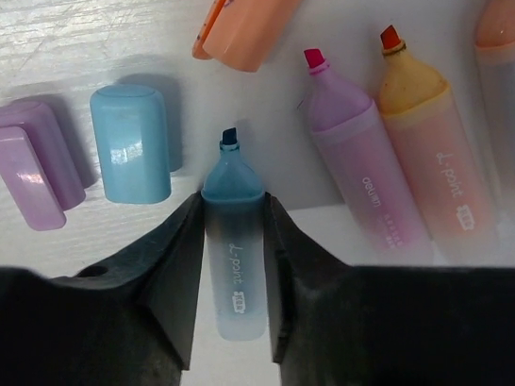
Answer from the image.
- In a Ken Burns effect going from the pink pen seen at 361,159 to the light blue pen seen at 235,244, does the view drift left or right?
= left
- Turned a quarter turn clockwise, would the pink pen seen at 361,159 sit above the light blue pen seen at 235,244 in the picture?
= no
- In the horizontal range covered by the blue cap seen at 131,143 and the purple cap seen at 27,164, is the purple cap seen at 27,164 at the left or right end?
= left
